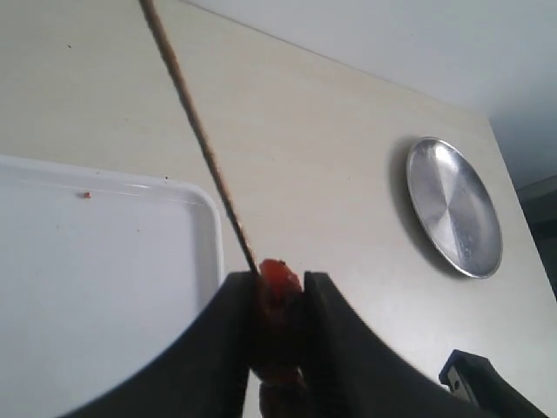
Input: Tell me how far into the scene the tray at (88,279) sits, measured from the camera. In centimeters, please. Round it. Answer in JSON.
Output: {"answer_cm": 28}
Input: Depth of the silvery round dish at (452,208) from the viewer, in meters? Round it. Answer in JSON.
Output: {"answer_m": 0.60}
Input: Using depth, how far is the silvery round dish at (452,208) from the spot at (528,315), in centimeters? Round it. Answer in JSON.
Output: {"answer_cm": 19}
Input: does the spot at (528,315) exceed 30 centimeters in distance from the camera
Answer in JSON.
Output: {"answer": true}
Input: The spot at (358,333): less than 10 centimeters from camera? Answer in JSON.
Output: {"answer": true}
